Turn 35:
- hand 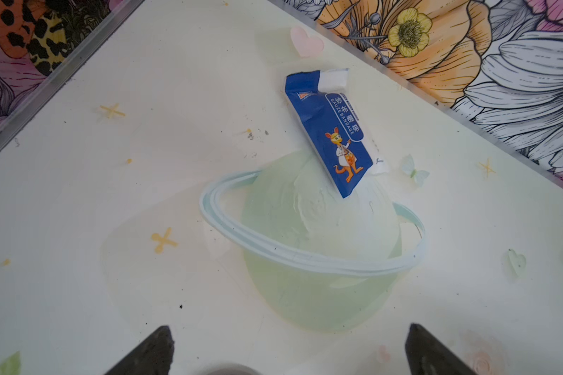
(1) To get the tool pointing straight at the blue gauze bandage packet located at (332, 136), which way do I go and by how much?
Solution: right 2 inches; up 1 inch
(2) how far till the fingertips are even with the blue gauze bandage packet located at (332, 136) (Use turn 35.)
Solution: 9 inches
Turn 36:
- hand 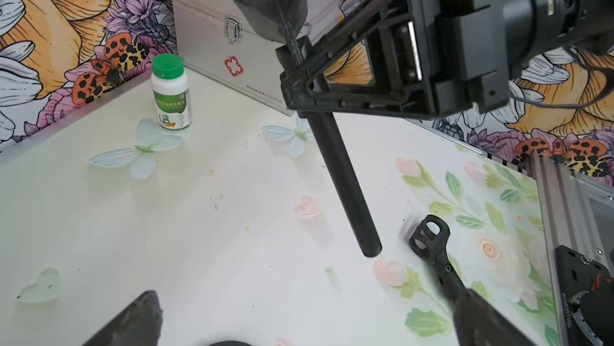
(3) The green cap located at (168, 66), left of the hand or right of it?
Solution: left
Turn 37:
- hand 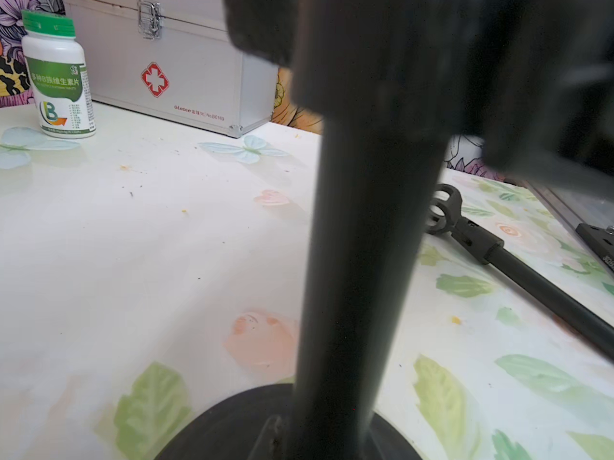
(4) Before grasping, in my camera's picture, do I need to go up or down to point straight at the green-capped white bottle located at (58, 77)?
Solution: up
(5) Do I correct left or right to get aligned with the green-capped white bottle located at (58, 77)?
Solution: left
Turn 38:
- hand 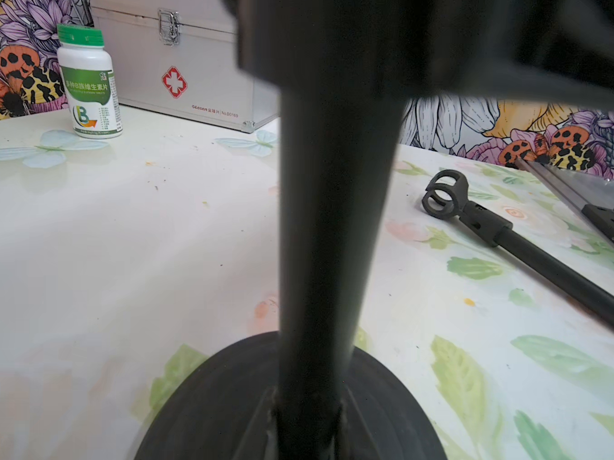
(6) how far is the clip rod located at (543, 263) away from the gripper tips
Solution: 9 inches
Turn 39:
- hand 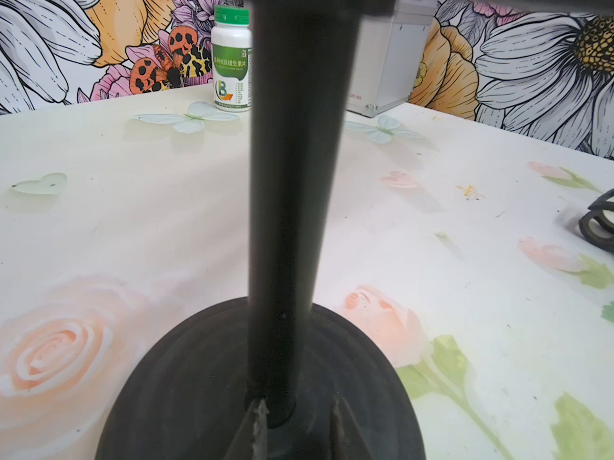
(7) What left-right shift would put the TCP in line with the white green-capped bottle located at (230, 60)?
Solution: left 3 inches
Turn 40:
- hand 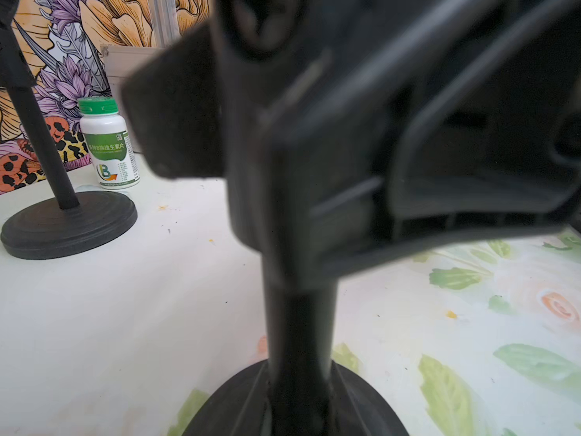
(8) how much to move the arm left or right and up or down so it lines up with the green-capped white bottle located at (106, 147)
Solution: left 10 inches; up 1 inch
